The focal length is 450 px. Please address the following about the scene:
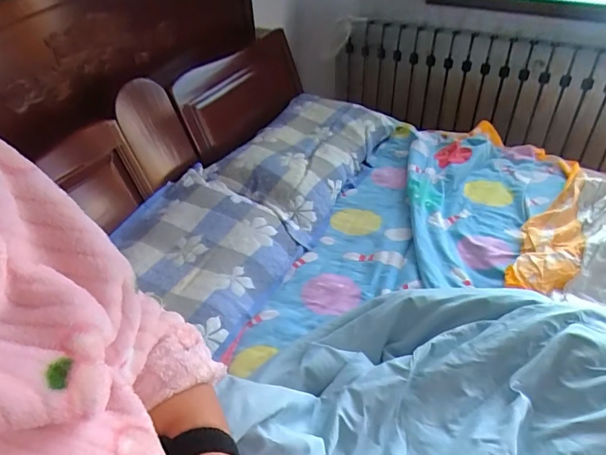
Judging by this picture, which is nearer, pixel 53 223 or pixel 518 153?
pixel 53 223

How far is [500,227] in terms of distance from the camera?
48.73 inches

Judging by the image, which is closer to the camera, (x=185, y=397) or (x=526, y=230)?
(x=185, y=397)

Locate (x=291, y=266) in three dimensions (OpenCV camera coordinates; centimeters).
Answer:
(-2.8, 10.0, 115.9)

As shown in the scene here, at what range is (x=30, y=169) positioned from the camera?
0.825ft

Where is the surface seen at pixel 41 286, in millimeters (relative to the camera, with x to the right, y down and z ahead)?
(-132, 30, 228)

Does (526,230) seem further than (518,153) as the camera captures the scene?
No

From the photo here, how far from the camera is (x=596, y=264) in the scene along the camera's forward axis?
41.01 inches

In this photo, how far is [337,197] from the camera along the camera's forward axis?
4.530 ft

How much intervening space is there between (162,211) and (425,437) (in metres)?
0.824

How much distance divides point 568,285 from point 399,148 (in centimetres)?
69.4

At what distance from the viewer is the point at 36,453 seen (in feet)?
0.652

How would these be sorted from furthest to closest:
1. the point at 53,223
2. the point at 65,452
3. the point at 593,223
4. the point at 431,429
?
the point at 593,223, the point at 431,429, the point at 53,223, the point at 65,452

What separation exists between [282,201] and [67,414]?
1053mm

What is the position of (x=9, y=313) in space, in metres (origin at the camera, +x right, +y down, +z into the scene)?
(-0.140, 0.041, 0.216)

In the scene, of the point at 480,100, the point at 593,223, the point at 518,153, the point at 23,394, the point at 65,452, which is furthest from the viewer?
the point at 480,100

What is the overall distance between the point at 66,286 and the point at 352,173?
124.0 centimetres

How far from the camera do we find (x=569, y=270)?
1.009m

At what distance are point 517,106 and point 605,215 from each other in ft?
2.718

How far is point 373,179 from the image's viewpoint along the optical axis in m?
1.459

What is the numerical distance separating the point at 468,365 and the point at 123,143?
95.0 centimetres

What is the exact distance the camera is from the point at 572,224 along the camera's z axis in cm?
118.7

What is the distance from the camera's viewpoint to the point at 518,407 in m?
0.683
